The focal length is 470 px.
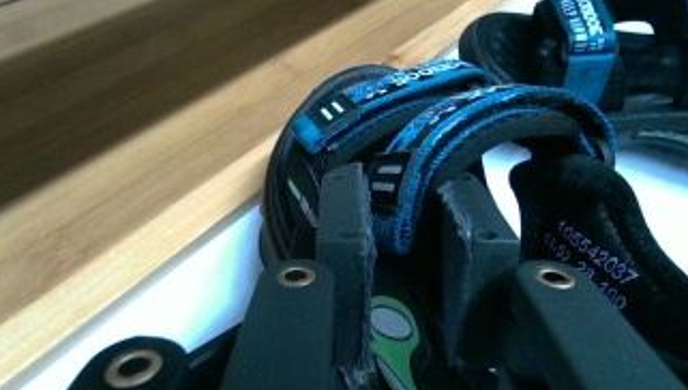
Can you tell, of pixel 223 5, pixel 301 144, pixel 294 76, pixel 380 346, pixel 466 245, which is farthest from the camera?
pixel 223 5

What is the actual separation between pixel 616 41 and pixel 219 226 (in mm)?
188

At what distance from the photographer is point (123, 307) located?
179 millimetres

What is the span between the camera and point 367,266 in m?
0.08

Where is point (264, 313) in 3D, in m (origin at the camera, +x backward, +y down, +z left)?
(-0.063, 0.016, 0.011)

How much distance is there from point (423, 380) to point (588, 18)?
0.590ft

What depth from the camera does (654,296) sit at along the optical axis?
0.269ft

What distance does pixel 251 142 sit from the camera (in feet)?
0.75

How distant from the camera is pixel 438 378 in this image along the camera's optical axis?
9.2 centimetres

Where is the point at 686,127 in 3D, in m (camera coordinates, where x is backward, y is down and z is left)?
(-0.210, -0.031, -0.160)

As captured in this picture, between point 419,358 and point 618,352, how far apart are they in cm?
4.6

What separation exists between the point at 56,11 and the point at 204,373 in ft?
0.97

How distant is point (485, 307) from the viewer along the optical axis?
0.250 ft

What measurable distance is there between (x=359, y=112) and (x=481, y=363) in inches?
2.98

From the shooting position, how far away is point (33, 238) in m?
0.19

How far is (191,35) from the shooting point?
27.4 centimetres

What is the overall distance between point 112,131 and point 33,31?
10.0 centimetres

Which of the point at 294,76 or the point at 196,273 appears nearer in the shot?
the point at 196,273

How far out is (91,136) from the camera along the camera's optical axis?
0.726 ft

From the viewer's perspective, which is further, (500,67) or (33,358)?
(500,67)

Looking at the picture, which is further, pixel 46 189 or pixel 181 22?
pixel 181 22

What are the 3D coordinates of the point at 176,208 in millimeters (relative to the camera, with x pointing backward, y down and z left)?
(-198, 6, 70)

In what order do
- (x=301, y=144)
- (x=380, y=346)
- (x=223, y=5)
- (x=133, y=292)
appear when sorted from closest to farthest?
(x=380, y=346) → (x=301, y=144) → (x=133, y=292) → (x=223, y=5)
